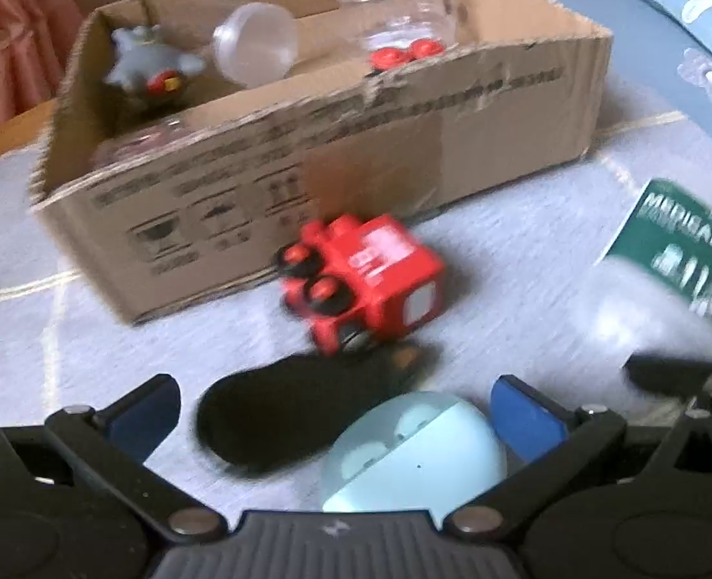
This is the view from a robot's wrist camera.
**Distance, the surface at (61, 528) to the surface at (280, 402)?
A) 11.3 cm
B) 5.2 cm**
A) 11.3 cm

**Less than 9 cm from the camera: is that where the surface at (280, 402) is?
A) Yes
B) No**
B) No

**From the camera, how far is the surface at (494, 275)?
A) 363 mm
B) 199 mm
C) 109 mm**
B) 199 mm

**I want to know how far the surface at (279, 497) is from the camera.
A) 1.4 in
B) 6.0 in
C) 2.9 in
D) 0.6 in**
B) 6.0 in

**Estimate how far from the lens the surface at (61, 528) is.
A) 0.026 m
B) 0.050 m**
B) 0.050 m

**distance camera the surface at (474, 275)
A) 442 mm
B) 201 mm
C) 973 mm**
B) 201 mm

